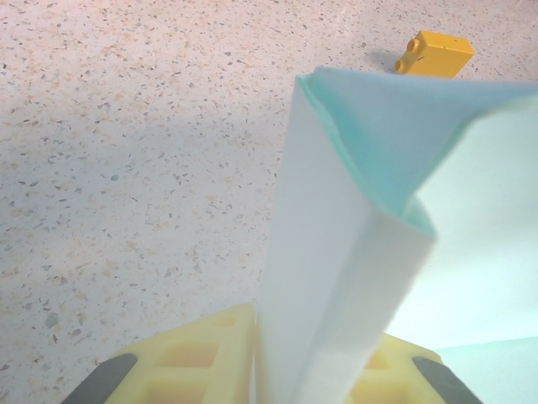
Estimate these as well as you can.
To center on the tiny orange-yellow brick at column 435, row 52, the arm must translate right.
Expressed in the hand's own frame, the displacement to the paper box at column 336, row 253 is 0.9 centimetres to the right, 4.4 centimetres up and 2.8 centimetres back.
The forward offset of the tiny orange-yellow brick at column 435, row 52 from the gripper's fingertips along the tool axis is 17.0 centimetres.
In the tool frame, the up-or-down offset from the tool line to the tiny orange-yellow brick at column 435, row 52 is 6.3 centimetres up.
